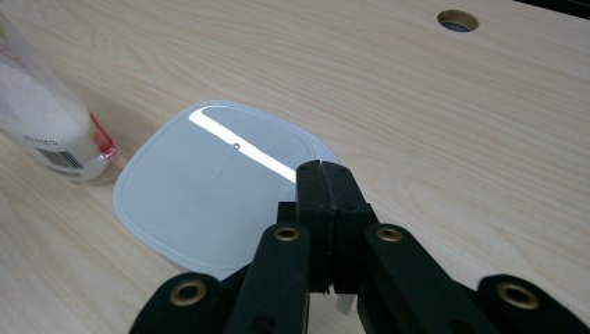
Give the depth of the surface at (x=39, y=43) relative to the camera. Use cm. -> 36.7 cm
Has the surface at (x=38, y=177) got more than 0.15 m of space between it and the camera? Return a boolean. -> true
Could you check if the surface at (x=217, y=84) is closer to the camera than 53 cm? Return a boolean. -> true
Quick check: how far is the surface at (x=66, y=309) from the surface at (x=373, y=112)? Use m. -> 0.290 m
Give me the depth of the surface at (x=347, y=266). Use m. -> 0.080 m
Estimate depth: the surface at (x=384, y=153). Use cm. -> 26.7 cm
